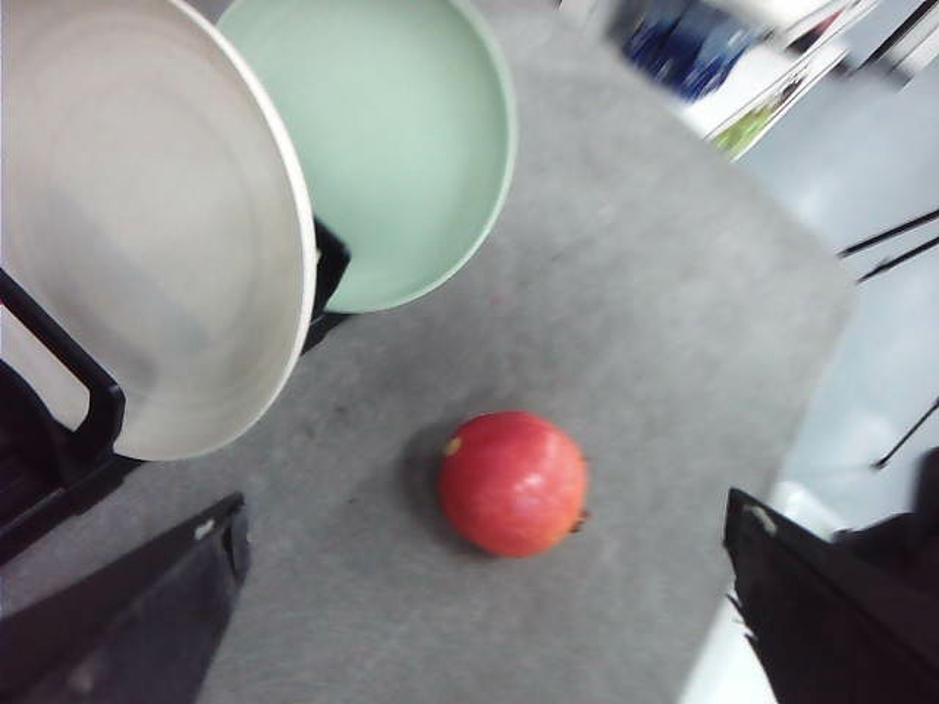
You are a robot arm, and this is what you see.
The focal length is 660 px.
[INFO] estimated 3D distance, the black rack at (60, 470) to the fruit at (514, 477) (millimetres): 210
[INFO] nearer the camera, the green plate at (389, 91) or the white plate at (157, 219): white plate
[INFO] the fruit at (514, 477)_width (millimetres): 80
